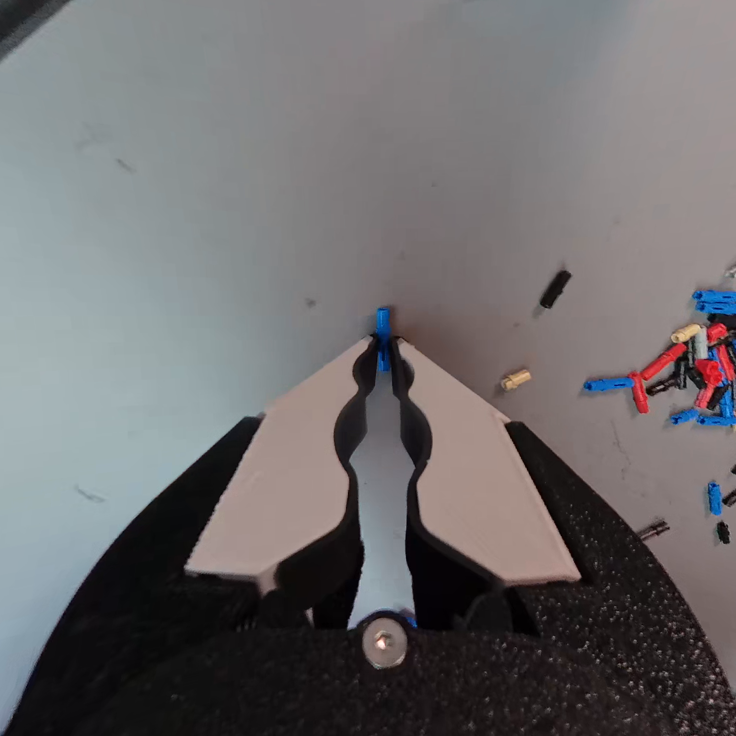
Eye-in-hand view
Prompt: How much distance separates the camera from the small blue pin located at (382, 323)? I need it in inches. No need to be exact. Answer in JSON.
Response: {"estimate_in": 6}

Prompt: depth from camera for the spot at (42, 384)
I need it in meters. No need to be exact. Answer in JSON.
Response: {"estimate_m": 0.14}

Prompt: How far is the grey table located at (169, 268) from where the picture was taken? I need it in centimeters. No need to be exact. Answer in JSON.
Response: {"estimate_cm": 13}

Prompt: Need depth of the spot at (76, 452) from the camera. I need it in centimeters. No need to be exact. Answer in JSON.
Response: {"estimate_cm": 14}

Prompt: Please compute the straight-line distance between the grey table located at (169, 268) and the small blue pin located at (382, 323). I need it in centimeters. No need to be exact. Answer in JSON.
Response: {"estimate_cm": 7}

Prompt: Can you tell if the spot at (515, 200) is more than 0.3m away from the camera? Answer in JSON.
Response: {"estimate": false}

